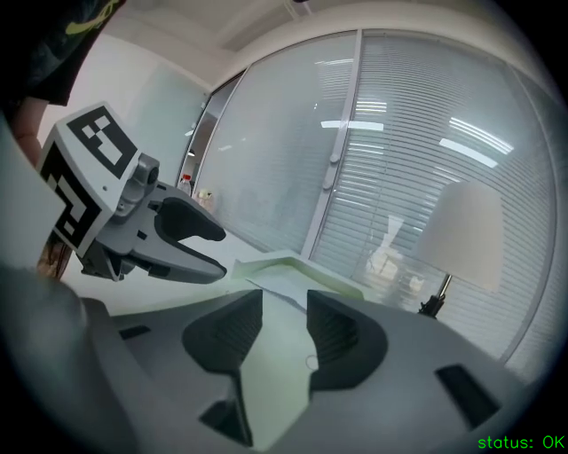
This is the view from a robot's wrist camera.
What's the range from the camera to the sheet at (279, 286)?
roughly 296 millimeters

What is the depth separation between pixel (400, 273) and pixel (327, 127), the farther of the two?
roughly 130 millimeters

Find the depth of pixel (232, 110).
roughly 787 millimeters

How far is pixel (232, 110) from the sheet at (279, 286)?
roughly 1196 millimeters

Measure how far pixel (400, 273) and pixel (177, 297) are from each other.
roughly 528 millimeters

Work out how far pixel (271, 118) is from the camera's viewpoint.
roughly 579 millimeters

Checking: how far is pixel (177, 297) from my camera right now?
roughly 177 millimeters

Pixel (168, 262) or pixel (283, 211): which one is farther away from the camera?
pixel (283, 211)

